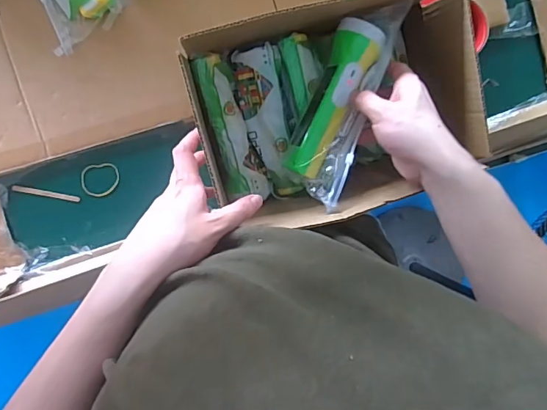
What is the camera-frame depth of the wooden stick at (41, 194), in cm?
57.3
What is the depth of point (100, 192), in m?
0.58
